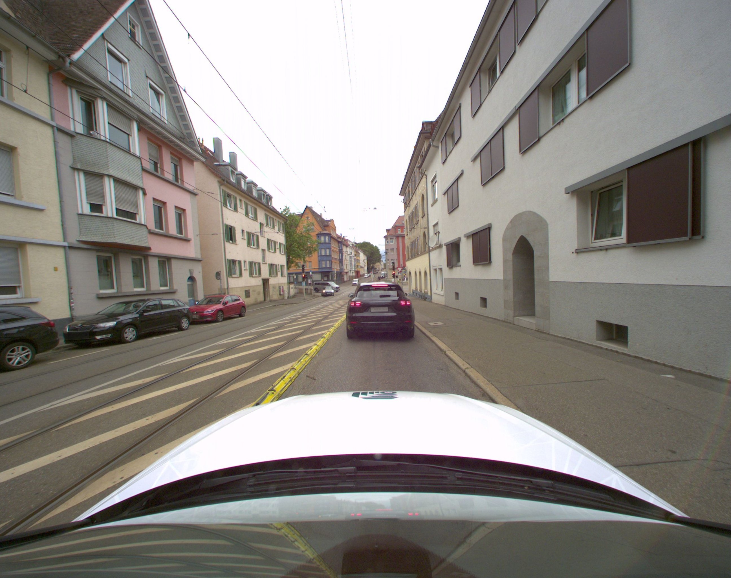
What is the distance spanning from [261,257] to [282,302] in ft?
17.5

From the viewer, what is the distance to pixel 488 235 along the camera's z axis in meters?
9.82

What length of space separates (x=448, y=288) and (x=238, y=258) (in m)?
19.0

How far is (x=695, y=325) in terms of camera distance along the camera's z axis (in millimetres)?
3652

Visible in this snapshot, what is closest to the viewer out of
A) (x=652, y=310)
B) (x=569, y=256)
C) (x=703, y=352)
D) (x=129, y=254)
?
(x=703, y=352)

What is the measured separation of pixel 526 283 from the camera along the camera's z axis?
8353 millimetres

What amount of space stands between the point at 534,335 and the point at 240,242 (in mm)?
25161

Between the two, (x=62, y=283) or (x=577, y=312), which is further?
(x=62, y=283)

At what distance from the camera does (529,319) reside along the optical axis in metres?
7.80

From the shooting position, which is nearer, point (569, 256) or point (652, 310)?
point (652, 310)

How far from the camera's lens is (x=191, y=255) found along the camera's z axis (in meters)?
18.3

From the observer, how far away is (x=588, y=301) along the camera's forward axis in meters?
5.50

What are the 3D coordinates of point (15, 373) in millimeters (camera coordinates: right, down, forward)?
(-7647, 1835, 5883)

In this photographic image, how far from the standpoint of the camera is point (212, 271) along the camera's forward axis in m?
22.3

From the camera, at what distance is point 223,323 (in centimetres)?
1383

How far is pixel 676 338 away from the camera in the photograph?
3889mm

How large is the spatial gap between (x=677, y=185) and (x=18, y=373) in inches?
482

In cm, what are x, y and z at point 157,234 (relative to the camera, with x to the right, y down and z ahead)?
(-1203, -293, 1544)

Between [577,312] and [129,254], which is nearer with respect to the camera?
[577,312]

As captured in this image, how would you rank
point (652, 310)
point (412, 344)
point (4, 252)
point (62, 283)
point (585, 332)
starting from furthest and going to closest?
1. point (62, 283)
2. point (4, 252)
3. point (412, 344)
4. point (585, 332)
5. point (652, 310)

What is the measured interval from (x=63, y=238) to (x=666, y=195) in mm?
17602

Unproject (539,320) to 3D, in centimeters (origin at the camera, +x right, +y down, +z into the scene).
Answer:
(438, 86, 709)

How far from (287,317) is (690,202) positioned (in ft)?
47.0
